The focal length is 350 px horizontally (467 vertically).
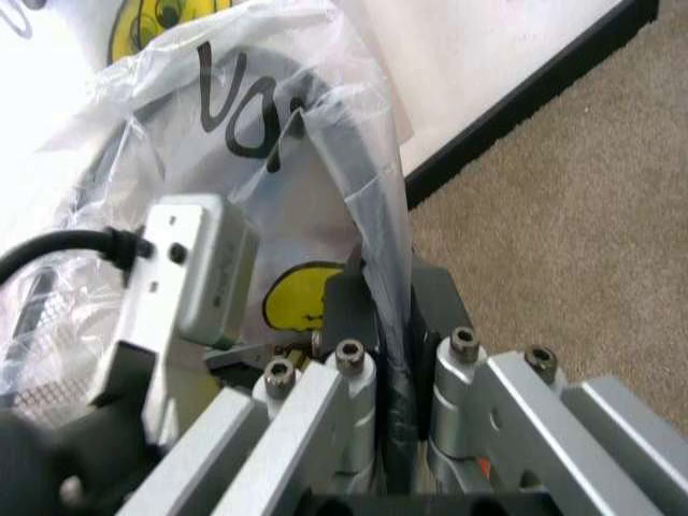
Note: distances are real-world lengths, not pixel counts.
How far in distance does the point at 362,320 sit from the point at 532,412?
45mm

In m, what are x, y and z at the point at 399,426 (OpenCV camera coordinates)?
(0.016, 0.035, 0.098)

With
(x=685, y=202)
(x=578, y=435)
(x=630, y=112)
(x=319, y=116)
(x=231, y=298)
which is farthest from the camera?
(x=630, y=112)

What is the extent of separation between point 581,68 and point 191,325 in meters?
0.565

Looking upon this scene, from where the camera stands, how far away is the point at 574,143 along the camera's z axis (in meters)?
0.459

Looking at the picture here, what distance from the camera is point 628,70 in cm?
45.3

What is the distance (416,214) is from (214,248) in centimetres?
45.7

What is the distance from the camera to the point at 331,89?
0.107 metres

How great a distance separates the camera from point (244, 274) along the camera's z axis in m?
0.135

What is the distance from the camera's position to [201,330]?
0.124m

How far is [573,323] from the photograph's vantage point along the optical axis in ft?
1.278

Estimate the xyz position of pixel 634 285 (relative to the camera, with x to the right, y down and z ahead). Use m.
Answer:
(0.318, 0.021, 0.371)

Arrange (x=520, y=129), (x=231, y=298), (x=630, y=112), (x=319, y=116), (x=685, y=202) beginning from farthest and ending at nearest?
(x=520, y=129) → (x=630, y=112) → (x=685, y=202) → (x=231, y=298) → (x=319, y=116)

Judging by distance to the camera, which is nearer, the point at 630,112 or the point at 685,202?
the point at 685,202

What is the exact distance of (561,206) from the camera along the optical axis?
1.450 ft

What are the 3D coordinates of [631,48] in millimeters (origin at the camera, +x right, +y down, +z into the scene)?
(390, -212, 461)

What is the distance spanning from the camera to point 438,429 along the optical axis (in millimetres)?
92

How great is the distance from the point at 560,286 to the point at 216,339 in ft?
1.366

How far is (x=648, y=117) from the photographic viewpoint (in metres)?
0.419

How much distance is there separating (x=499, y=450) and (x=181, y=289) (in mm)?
104

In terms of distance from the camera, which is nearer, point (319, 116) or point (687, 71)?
point (319, 116)

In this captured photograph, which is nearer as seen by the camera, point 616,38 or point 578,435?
point 578,435

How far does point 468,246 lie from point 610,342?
7.14 inches
